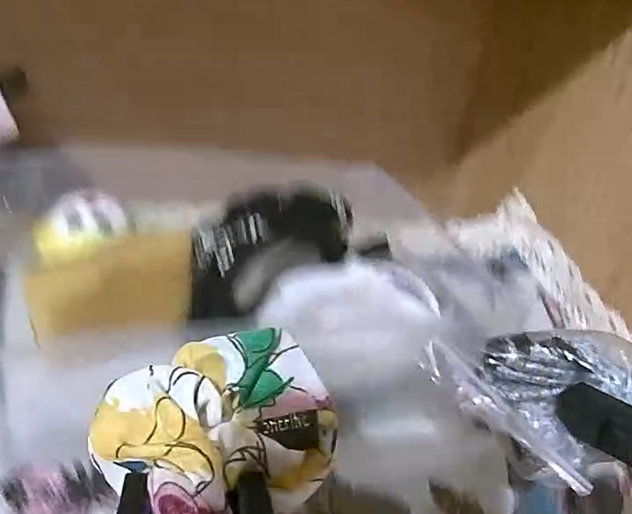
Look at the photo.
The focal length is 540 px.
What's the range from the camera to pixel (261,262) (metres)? Roughly 0.232 metres.
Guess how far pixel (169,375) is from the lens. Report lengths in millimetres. 111 millimetres.
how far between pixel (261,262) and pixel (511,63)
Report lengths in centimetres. I'd say 39.8 centimetres.
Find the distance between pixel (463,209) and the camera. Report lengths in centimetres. I'd estimate 55.9 centimetres.
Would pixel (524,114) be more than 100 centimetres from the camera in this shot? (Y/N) N
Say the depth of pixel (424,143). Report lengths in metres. It's 0.551 metres away.
